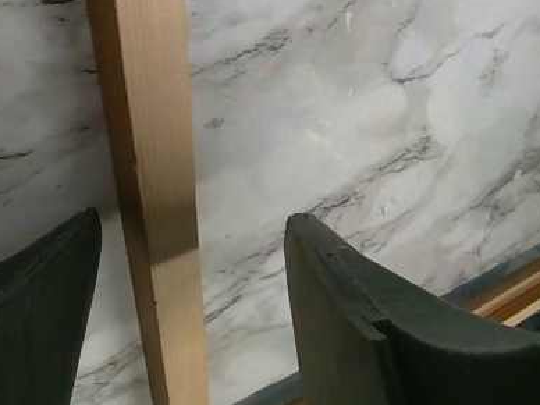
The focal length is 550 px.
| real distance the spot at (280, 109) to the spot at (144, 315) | 3.0 inches. |
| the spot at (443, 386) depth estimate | 2.1 inches. |
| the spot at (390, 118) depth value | 7.9 inches. |
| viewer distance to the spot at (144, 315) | 6.7 inches. |
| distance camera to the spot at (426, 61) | 7.6 inches. |
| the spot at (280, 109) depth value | 6.5 inches. |
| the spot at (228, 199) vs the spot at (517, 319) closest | The spot at (228, 199). |
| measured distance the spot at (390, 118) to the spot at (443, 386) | 6.2 inches. |
